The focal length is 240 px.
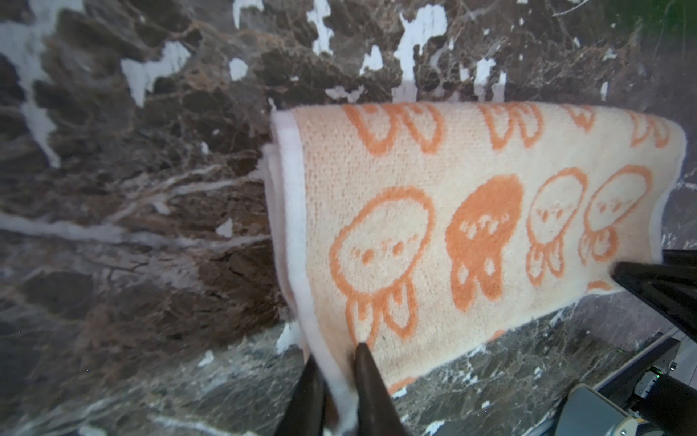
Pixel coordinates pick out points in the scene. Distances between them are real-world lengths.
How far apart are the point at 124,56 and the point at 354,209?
0.258ft

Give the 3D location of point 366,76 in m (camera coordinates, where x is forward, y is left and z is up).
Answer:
(0.097, -0.011, 0.052)

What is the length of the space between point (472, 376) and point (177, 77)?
0.773 ft

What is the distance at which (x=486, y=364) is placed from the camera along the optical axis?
184mm

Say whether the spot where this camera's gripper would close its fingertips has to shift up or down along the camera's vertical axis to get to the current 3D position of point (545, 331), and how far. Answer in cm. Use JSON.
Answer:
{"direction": "down", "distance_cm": 4.0}

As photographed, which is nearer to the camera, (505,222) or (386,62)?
(386,62)

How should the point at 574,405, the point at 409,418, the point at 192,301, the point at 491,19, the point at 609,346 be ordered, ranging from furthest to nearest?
the point at 609,346 > the point at 574,405 > the point at 409,418 > the point at 491,19 > the point at 192,301

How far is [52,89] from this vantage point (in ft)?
0.216

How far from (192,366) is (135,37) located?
0.356 ft

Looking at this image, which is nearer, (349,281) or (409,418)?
(349,281)

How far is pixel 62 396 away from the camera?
84mm

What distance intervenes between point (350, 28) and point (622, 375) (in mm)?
488

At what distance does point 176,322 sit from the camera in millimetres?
92

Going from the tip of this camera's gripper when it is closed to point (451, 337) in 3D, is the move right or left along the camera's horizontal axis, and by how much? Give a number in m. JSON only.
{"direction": "right", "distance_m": 0.057}

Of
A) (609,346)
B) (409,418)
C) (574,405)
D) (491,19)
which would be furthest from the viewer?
(609,346)

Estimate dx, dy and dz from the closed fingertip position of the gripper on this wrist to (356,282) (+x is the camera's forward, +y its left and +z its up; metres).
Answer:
(-0.001, -0.007, 0.027)

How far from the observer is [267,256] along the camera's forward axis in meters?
0.099

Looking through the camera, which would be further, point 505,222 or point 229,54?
point 505,222

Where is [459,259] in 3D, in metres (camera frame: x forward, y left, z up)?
(0.116, -0.057, -0.019)

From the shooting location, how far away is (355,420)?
81 mm

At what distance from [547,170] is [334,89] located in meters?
0.113

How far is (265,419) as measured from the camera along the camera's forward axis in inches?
4.68

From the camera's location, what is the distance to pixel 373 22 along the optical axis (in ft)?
0.306

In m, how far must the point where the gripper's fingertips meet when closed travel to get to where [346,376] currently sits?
0.013

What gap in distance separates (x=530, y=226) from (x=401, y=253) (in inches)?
3.40

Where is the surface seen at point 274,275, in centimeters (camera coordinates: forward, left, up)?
(10.2, 2.7, -2.3)

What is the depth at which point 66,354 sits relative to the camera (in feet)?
0.267
